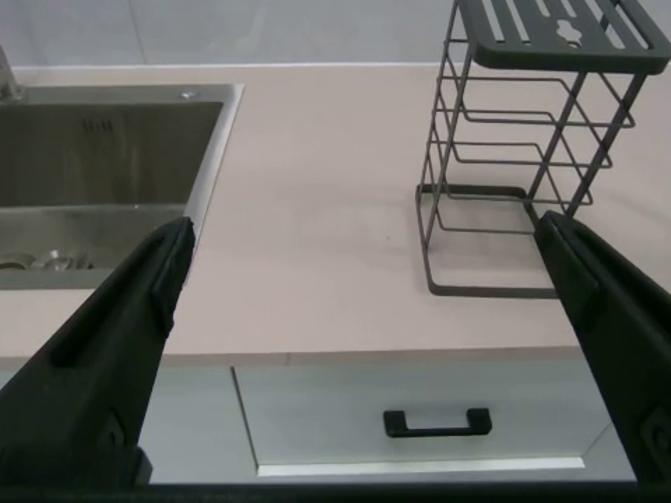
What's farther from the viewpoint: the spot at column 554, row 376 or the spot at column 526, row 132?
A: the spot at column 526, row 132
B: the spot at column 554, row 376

A

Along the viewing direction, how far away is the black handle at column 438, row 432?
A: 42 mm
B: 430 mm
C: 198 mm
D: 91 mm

B

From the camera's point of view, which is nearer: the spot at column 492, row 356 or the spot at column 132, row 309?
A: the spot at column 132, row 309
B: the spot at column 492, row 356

A

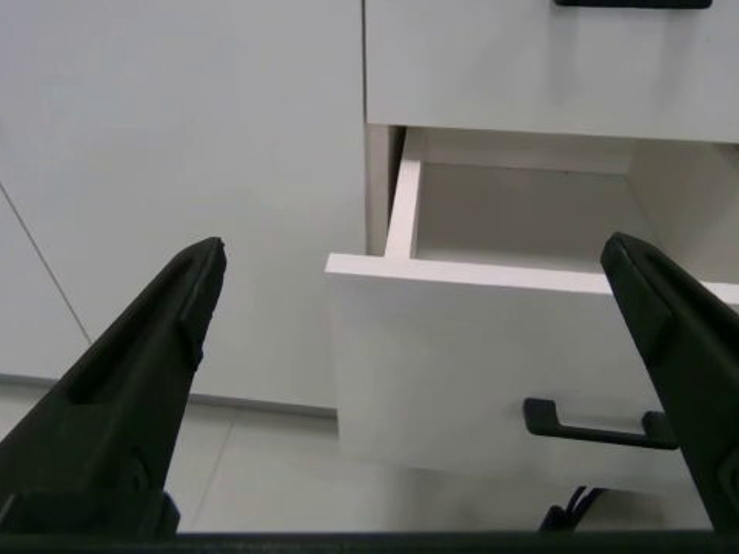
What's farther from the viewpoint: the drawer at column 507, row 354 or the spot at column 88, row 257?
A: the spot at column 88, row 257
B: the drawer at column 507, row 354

A

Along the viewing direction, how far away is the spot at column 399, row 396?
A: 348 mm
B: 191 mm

A

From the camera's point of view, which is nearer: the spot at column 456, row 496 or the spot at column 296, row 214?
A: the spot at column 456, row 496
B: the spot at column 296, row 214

B

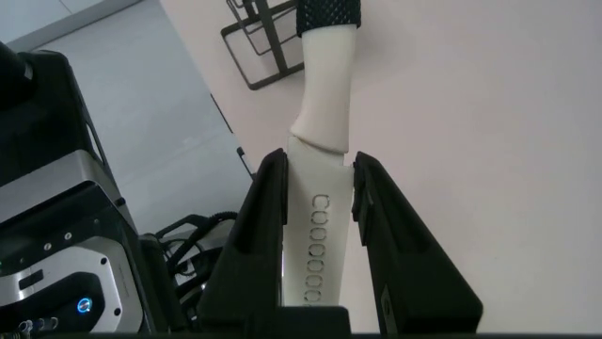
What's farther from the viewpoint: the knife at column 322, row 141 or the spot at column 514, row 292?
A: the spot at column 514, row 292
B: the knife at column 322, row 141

A

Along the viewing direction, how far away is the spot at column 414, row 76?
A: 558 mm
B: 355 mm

B

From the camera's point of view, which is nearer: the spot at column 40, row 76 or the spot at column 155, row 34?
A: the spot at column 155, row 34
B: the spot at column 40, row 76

B

